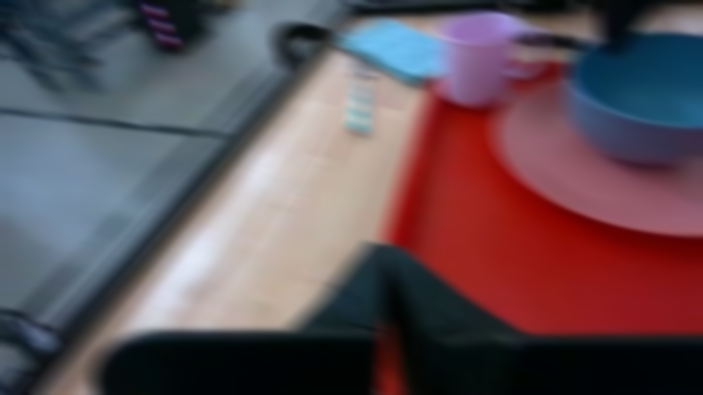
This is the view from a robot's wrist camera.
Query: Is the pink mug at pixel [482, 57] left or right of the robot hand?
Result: right
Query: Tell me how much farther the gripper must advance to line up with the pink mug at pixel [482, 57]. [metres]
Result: 0.334
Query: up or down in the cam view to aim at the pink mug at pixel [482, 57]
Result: up
